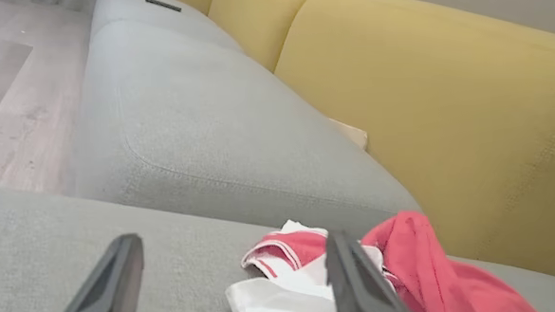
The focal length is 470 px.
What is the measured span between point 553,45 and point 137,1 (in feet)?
5.06

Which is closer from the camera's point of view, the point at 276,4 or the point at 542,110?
the point at 542,110

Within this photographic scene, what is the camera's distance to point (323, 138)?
91.2 cm

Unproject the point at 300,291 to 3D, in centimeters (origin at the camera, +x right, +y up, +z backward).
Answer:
(1.5, -8.7, -29.2)

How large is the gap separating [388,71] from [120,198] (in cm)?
73.3

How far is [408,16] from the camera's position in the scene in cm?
114.8

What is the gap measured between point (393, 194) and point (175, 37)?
855 mm

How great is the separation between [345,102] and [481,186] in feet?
1.65

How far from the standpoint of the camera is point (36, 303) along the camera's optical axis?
24.8cm

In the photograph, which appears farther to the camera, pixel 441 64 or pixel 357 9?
pixel 357 9

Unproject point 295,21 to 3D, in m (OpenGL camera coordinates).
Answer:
(0.059, 0.458, -1.661)

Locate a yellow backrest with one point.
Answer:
(458, 92)

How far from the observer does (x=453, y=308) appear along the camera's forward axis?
31.9 centimetres

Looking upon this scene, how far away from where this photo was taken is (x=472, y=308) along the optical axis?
320 mm

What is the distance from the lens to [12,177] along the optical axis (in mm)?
1021

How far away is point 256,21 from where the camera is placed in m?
1.96

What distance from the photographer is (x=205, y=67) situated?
42.84 inches

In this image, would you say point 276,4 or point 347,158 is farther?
point 276,4
